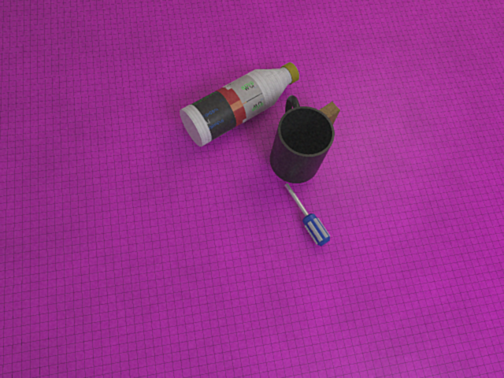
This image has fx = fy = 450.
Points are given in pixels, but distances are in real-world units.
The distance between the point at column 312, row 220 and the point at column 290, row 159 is 8.9 cm.
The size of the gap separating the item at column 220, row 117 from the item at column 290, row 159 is 1.7 cm.
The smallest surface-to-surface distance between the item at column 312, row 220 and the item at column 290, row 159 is 0.7 cm.
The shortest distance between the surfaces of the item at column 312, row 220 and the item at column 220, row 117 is 10.8 cm.
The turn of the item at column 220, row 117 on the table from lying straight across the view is 35 degrees.
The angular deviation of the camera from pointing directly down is 22 degrees.
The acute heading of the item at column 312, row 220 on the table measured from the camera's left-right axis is 59 degrees.
